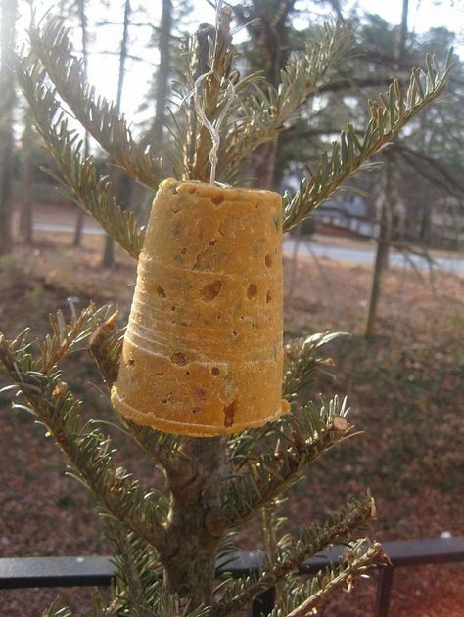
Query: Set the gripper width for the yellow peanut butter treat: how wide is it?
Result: approximately 55 millimeters
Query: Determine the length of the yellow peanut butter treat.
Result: approximately 93 millimeters
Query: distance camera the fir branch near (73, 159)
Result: approximately 379 millimeters
